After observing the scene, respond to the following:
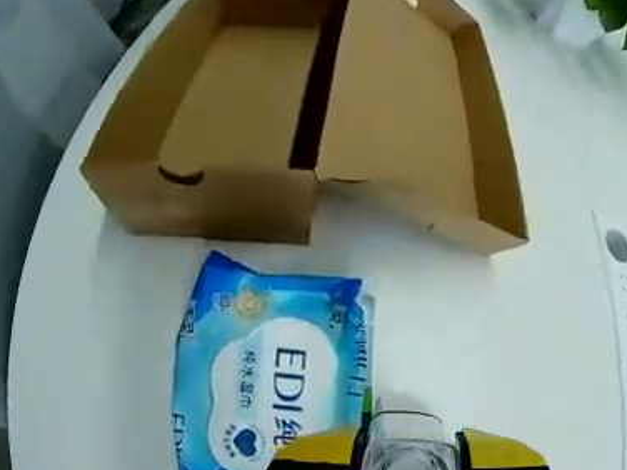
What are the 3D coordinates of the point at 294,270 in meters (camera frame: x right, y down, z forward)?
(-0.014, 0.025, 0.253)

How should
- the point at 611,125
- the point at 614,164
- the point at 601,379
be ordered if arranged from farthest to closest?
the point at 611,125, the point at 614,164, the point at 601,379

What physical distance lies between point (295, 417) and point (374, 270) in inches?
4.76

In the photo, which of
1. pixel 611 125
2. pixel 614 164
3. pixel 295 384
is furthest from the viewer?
pixel 611 125

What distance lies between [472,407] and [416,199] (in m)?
0.16

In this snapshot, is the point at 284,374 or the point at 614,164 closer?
the point at 284,374

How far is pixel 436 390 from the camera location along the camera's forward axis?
217 millimetres

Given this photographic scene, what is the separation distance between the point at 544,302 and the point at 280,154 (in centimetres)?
25.6

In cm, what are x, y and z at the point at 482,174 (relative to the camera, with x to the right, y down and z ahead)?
(14.1, -5.4, 27.3)

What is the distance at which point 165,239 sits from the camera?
261 millimetres

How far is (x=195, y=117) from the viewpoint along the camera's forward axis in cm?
31.1

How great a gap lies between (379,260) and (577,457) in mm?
239

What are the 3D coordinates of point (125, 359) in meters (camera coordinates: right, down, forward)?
(-0.143, 0.083, 0.223)

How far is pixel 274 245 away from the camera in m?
0.26

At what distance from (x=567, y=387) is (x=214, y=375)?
0.879 ft

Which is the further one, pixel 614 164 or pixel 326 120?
pixel 614 164

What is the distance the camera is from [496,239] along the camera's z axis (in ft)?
0.72

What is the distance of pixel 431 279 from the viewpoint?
0.25 meters

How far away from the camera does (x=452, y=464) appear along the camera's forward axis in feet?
0.25

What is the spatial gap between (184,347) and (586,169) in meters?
0.43

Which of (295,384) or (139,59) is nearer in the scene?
(295,384)

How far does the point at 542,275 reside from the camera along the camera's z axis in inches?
10.08

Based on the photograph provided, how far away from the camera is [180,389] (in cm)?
18.8
